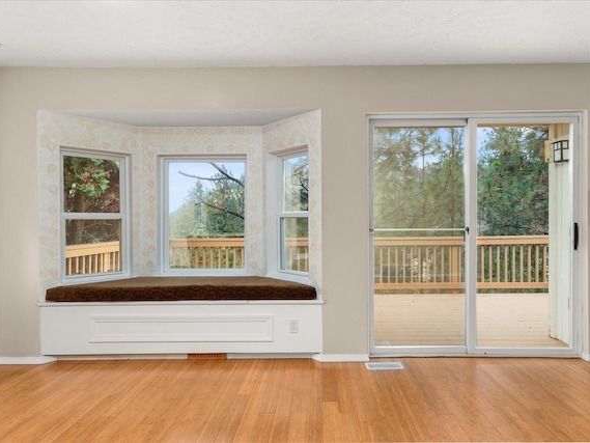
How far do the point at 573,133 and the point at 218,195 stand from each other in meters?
3.27

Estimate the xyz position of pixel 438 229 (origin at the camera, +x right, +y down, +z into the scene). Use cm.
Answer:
(123, 7, 342)

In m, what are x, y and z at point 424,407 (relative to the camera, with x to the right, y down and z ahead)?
(0.81, 1.16, 2.50)

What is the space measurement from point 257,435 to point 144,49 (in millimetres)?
2748

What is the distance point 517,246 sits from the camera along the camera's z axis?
3378mm

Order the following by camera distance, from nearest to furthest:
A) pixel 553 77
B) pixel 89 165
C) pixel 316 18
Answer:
pixel 316 18
pixel 553 77
pixel 89 165

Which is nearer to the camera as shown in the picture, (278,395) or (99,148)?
(278,395)

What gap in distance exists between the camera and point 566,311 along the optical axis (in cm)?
334

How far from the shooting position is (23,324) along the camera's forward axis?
3435 mm

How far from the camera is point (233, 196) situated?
13.6 ft

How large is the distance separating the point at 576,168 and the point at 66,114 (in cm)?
435

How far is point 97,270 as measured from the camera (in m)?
3.94

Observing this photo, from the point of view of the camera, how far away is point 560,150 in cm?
333

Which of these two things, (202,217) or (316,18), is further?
(202,217)

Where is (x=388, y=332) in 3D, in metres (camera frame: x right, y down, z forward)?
(0.81, 0.96, 3.47)

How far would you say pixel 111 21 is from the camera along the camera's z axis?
8.63 ft

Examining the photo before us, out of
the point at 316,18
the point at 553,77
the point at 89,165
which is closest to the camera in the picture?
the point at 316,18

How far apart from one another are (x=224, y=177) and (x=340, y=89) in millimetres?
1503

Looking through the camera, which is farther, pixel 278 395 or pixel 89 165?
pixel 89 165

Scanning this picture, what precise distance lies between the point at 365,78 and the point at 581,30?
1516mm

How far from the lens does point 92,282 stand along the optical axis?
3774mm

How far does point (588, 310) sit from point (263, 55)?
3350 mm

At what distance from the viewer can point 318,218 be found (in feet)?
11.2
